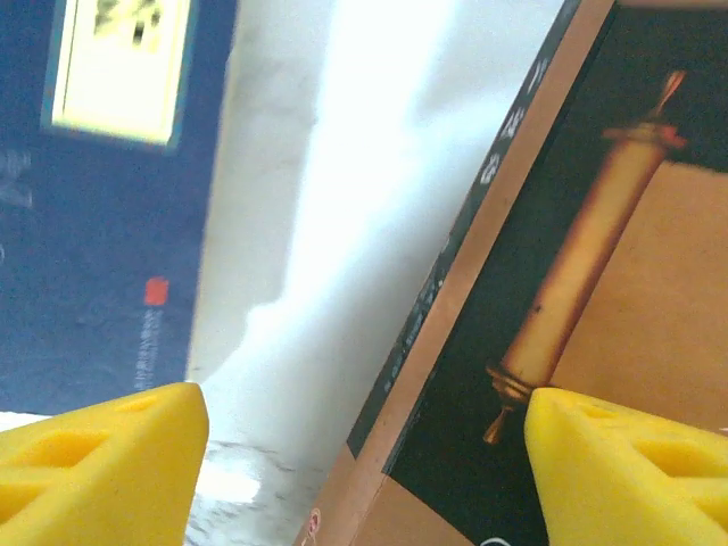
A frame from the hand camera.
Does the camera see the spot at column 419, row 478 at a greater distance than the spot at column 179, row 347? Write 1 for yes and 0 for no.
0
I want to know how far the spot at column 719, row 278 is from the camera. Use inches.
3.4
What distance is the spot at column 139, row 248 from the camera at, in inches?
4.9
When you look at this photo, can you tell me which of the two, the spot at column 50, row 444 or the spot at column 411, row 284, is positioned farther away from the camera that took it?
spot at column 411, row 284
Estimate the distance from the camera to the spot at column 263, row 27. Use inches.
5.6
